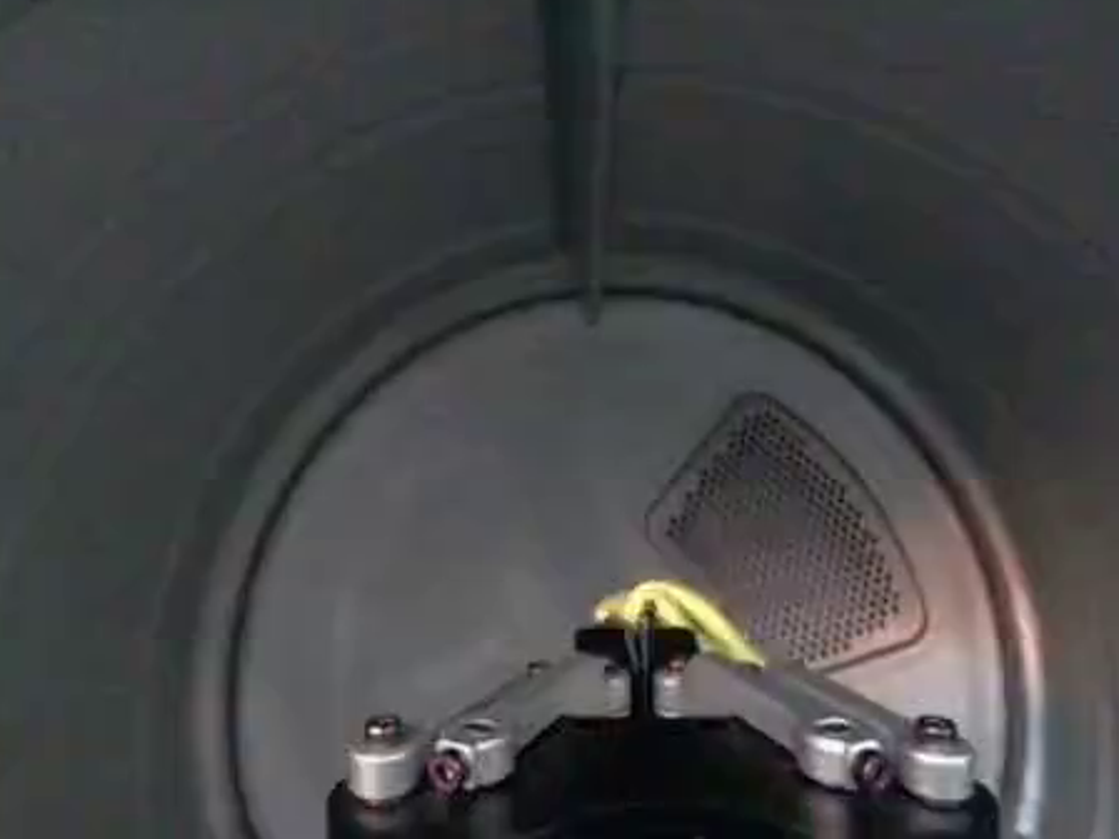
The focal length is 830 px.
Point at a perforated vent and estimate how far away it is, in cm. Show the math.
Position in the image: (785, 533)
Edges: (694, 449), (902, 644)
Apparent span = √((902 − 694)² + (644 − 449)²) = 285 px
Actual span ≈ 22.7 cm
Depth = focal length × actual span ÷ apparent span = 830 × 22.7 ÷ 285 = 66.1 cm
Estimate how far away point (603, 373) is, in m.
0.681
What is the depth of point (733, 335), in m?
0.668
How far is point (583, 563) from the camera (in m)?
0.689
